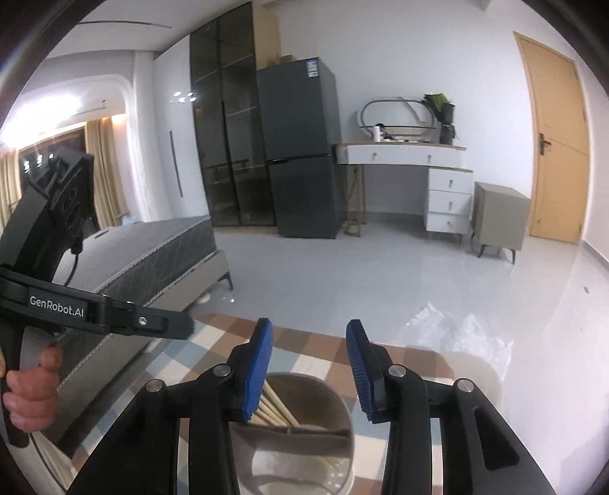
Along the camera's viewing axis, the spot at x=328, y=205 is 1.683 m out.
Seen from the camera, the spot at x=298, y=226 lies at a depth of 1.838 m.
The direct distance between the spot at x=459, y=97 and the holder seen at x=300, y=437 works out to 2.250 m.
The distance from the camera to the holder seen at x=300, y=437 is 0.159 m.
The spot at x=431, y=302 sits 1.032 m from the camera.
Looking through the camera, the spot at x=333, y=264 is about 1.456 m away.
